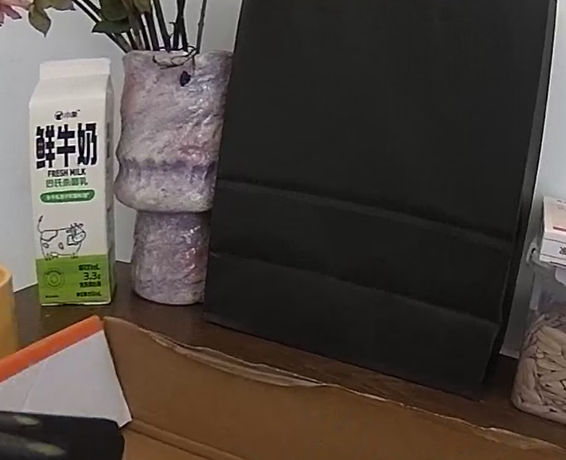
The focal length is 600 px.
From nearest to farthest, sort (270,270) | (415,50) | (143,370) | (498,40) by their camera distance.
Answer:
(143,370), (498,40), (415,50), (270,270)

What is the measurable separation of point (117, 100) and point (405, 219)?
29.1 centimetres

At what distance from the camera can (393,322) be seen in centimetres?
45.1

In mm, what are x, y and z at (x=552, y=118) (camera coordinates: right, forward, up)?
(227, 475, 107)

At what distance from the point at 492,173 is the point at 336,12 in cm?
17.5

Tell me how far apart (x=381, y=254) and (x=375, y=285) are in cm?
2.5

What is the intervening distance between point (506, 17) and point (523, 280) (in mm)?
202

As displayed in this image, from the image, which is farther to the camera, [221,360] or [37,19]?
[37,19]

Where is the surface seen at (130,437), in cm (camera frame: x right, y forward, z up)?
(-9.4, 33.7, -12.1)

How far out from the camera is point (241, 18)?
0.486 m

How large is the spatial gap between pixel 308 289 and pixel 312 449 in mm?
202

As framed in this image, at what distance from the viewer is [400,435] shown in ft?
0.889

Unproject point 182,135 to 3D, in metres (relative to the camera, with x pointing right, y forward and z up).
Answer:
(-0.087, 0.517, 0.085)

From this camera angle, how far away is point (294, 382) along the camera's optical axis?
29.2 cm

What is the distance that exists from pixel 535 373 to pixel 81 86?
1.497 ft

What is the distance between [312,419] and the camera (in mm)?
291

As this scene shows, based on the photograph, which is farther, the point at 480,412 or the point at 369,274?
the point at 369,274

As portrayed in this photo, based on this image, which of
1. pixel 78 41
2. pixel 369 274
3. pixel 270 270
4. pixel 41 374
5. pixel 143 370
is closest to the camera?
pixel 41 374

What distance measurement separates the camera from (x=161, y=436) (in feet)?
1.106

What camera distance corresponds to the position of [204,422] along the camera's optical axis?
0.324m

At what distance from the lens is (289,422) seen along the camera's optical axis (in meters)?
0.298

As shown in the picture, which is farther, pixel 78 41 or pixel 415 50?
pixel 78 41

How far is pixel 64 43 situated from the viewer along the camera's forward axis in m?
0.727
